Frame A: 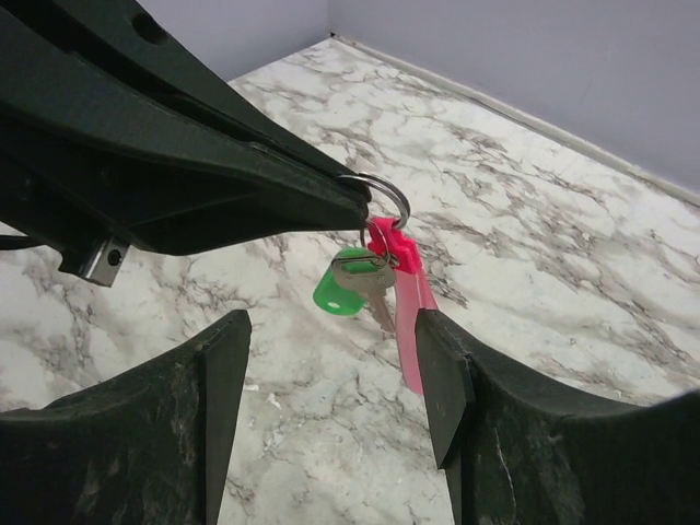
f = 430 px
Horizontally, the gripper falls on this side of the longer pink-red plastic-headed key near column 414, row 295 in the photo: left
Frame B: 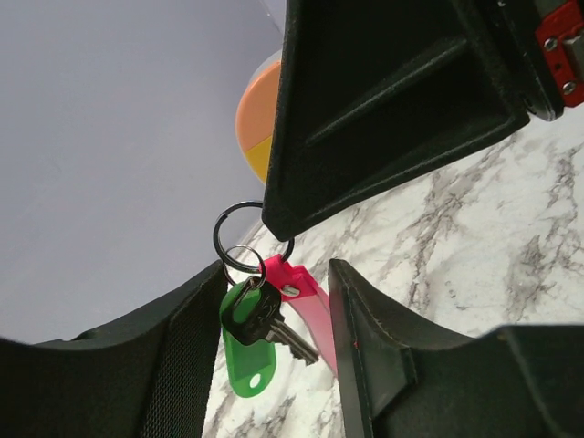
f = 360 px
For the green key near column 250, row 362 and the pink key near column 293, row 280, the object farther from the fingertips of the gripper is the green key.
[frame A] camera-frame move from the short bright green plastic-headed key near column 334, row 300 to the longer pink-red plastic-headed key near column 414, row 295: 31 mm right, 3 mm up and 7 mm back
